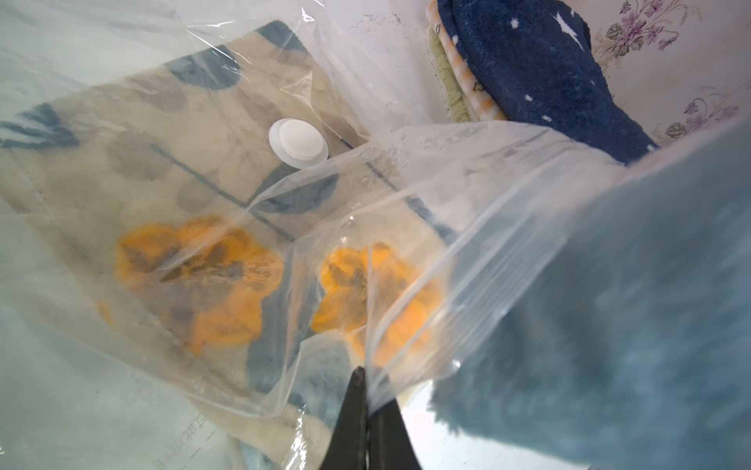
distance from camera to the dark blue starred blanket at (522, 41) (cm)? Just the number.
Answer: 32.8
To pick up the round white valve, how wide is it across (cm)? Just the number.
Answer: 4.8
